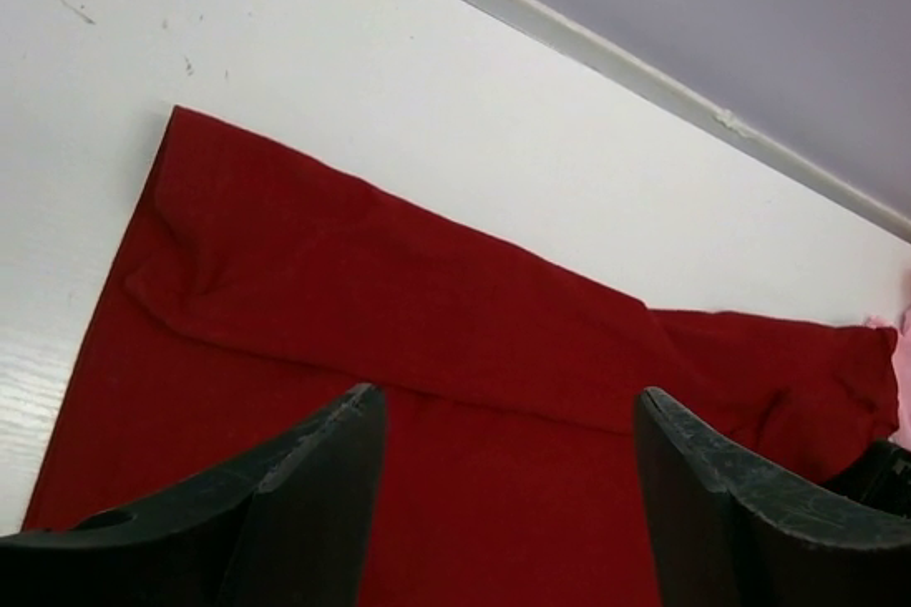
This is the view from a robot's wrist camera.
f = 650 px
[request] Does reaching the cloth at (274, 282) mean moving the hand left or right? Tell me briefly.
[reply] To grasp the cloth at (274, 282), the jaws have to slide left.
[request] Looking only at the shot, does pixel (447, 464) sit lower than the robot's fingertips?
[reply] Yes.
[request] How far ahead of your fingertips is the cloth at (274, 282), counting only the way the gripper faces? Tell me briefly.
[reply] To be level with the cloth at (274, 282), the gripper must still advance 160 mm.
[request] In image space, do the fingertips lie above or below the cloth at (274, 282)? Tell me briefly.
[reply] In the picture, the fingertips are below the cloth at (274, 282).
